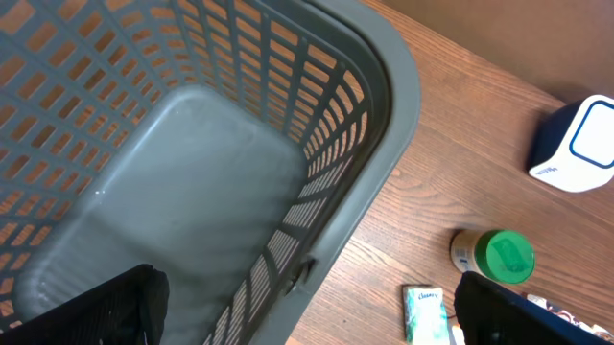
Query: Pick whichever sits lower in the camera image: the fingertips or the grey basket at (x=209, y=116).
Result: the fingertips
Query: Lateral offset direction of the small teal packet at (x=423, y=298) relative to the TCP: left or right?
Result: right
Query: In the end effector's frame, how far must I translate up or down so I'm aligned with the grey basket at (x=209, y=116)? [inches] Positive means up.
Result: -1.9
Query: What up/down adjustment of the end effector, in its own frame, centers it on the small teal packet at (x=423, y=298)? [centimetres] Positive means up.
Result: -26.5
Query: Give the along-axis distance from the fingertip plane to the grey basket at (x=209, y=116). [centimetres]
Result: 35.6
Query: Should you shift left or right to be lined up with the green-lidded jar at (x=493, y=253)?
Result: right
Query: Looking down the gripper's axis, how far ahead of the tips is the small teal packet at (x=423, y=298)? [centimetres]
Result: 23.2
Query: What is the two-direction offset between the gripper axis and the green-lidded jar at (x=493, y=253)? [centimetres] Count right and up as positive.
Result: 23.0, -18.6
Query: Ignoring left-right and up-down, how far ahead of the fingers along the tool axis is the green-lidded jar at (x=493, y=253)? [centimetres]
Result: 23.0
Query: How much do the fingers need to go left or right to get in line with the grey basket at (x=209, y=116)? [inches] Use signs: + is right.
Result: -5.4
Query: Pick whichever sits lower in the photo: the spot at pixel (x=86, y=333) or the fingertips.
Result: the spot at pixel (x=86, y=333)
